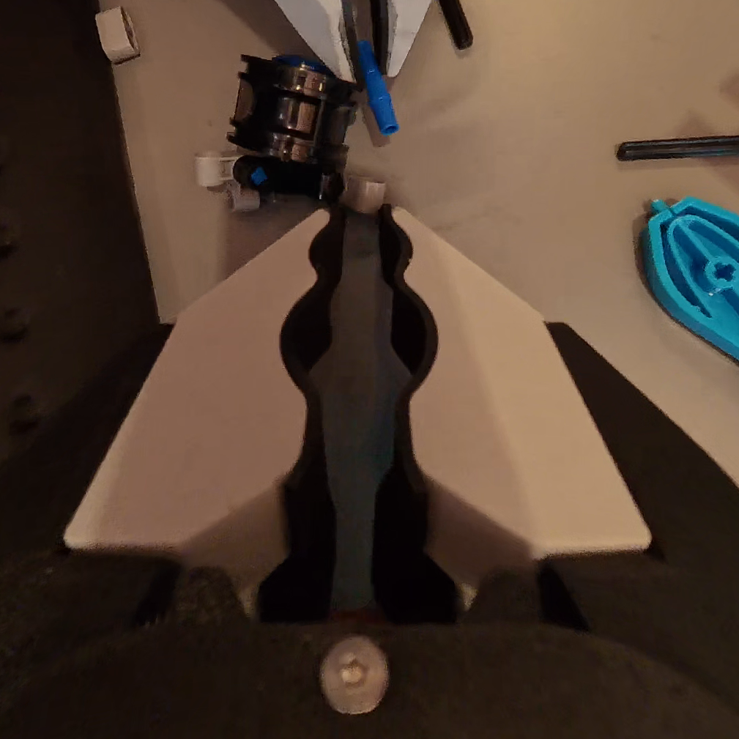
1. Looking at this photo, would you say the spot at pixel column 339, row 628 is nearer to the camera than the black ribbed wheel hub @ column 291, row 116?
Yes.
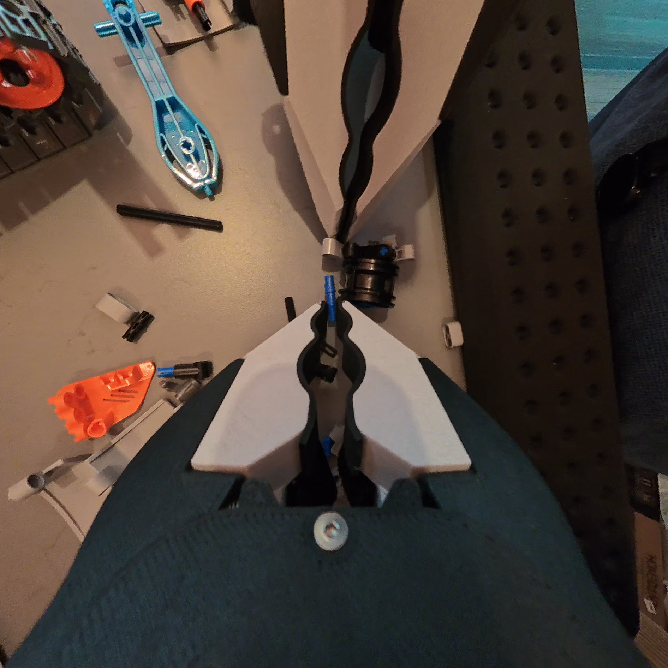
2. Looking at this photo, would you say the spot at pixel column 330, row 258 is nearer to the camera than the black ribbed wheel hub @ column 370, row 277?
No.
